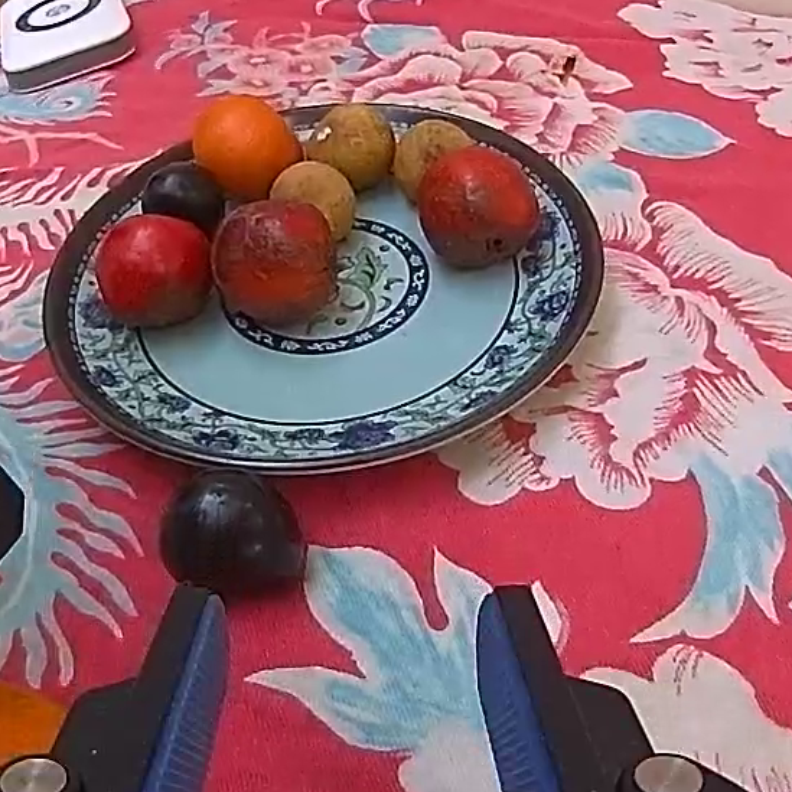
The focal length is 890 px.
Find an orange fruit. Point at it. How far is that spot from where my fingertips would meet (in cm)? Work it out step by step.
Where the fingertips would meet: pixel (364, 632), depth ≈ 12.9 cm
Orange fruit: pixel (247, 146), depth ≈ 24.6 cm
Forward = object depth − fingertip depth = 24.6 − 12.9 = 11.7 cm
Right of the fingertips ≈ -3.2 cm
Down from the fingertips ≈ -10.5 cm
Distance = √(forward² + right² + down²) = √(11.7² + (-3.2)² + (-10.5)²) = 16.0 cm
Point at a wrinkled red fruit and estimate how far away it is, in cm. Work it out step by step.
Position in the image: (479, 205)
Edge pixels: (458, 150), (495, 261)
Apparent size = √((495 − 458)² + (261 − 150)²) = 117 px
Actual size ≈ 3.1 cm
Depth = focal length × actual size ÷ apparent size = 890 × 3.1 ÷ 117 = 23.6 cm
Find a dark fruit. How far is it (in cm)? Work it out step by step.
Position in the image: (230, 537)
Edge pixels: (160, 534), (300, 534)
Apparent size = 300 − 160 = 140 px
Actual size ≈ 2.8 cm
Depth = focal length × actual size ÷ apparent size = 890 × 2.8 ÷ 140 = 17.8 cm
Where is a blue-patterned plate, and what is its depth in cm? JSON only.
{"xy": [423, 348], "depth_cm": 22.1}
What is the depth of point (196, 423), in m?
0.207
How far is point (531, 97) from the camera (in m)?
0.303
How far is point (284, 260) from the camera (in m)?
0.212
